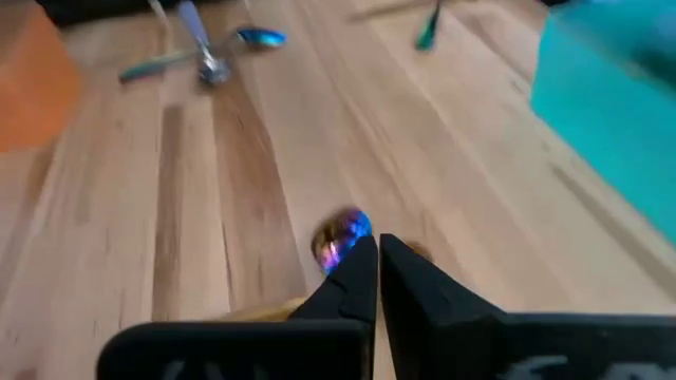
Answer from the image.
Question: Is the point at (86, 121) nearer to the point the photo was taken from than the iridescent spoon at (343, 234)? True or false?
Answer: False.

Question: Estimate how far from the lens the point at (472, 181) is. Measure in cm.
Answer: Roughly 23.4 centimetres.

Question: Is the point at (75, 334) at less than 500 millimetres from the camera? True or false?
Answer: True.

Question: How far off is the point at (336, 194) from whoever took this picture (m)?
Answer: Roughly 0.236 metres.

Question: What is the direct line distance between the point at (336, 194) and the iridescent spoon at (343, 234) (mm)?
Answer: Roughly 43 millimetres.

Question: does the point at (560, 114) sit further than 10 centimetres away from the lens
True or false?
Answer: True.

